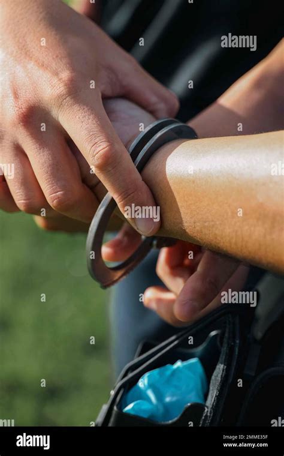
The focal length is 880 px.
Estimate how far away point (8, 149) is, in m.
0.522
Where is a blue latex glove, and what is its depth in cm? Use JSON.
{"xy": [167, 390], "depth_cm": 48.3}
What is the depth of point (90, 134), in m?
0.474
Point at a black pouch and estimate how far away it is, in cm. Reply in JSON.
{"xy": [204, 347], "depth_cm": 50.7}
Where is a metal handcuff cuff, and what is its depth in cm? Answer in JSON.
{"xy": [109, 204], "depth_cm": 48.2}
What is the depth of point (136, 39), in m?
0.690
